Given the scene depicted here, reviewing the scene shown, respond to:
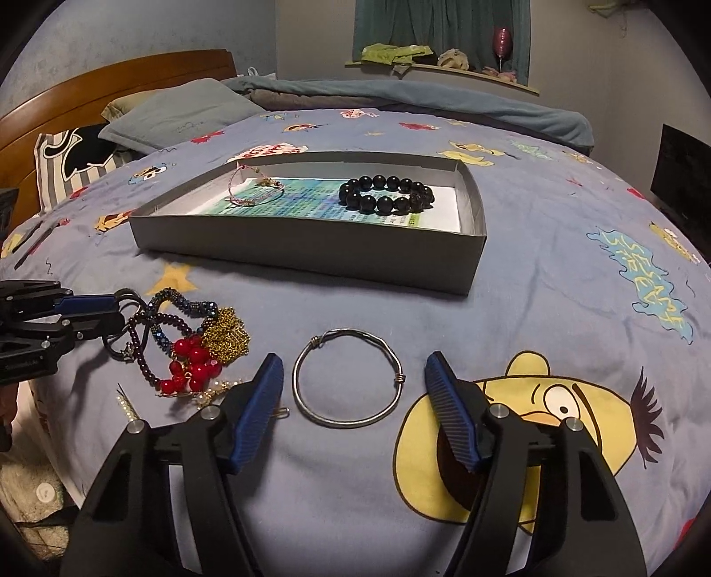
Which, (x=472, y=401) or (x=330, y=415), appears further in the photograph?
(x=330, y=415)

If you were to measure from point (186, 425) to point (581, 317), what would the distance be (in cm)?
19.4

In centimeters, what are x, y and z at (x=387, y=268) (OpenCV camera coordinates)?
(1.9, -1.2, 14.2)

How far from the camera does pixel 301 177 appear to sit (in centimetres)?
31.8

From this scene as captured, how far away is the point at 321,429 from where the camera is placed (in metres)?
0.103

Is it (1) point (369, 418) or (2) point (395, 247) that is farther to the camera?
(2) point (395, 247)

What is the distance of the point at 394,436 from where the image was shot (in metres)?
0.096

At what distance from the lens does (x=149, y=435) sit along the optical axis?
59 mm

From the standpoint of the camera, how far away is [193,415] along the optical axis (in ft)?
0.229

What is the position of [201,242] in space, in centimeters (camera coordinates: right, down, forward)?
(-10.7, -3.5, 17.3)

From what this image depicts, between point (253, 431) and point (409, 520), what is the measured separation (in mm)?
67

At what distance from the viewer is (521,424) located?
64mm

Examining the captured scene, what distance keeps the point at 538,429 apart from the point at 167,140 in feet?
3.303

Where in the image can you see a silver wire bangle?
(311, 411)

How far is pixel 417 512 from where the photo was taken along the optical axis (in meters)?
0.075

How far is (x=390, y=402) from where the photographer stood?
0.107m

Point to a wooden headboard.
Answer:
(111, 80)

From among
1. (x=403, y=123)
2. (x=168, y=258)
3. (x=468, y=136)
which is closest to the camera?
(x=168, y=258)

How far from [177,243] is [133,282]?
5.8cm
